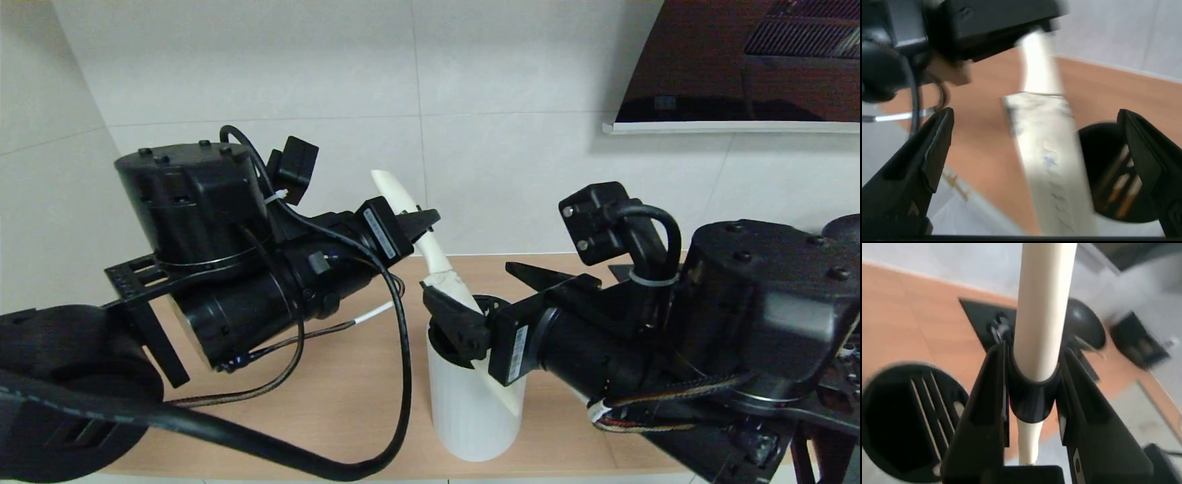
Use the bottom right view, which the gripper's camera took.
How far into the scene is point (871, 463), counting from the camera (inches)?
8.0 inches
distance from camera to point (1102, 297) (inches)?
59.9 inches
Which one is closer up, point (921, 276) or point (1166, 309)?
point (921, 276)
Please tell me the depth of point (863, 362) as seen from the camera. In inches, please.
17.8 inches
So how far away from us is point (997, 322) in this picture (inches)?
34.4 inches
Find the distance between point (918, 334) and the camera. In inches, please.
23.6 inches
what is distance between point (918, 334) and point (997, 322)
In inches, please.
13.1 inches
